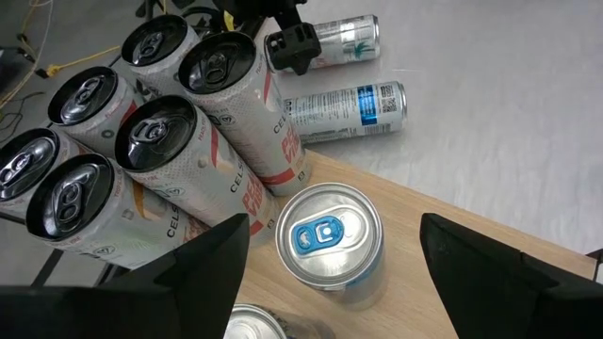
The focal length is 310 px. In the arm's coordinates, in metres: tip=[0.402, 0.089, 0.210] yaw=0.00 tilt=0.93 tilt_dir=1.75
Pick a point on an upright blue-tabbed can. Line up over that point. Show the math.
Upright blue-tabbed can: pixel (329, 246)
Going straight down, the gripper lands at: (344, 254)
Offset right in the image: about -0.007 m
Offset up in the image: about 0.004 m
Image right, in the arm's axes = (cos(yaw), sin(yaw)) = (cos(0.00), sin(0.00)) = (1.000, 0.000)
Image up, in the arm's axes = (-sin(yaw), cos(yaw)) = (0.000, 1.000)
Move = offset right * image right + offset up * image up = -0.007 * (1.000, 0.000) + 0.004 * (0.000, 1.000) = (-0.007, 0.004) m
Target = tip + move = (0.402, 0.089) + (-0.007, 0.004) = (0.395, 0.093) m
Length of the move = sqrt((-0.007)^2 + 0.004^2) = 0.008 m
Already lined up (within 0.02 m)? 0.008 < 0.02, so yes
